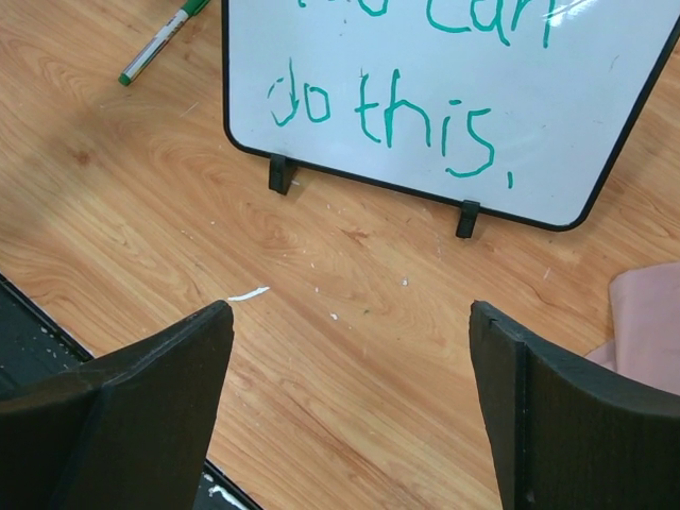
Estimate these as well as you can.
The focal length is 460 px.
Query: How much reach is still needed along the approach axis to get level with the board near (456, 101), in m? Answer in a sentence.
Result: Only counting the approach direction, the board near (456, 101) is forward of the fingertip plane by 0.209 m.
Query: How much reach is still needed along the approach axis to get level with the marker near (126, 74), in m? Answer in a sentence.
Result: Only counting the approach direction, the marker near (126, 74) is forward of the fingertip plane by 0.329 m.
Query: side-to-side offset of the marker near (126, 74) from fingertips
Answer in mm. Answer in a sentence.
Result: The left/right gap between the gripper fingers and the marker near (126, 74) measures 228 mm to the left.
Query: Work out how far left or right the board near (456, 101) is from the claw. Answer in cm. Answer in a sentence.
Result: The sideways correction needed to align the end effector with the board near (456, 101) is 6.7 cm to the right.
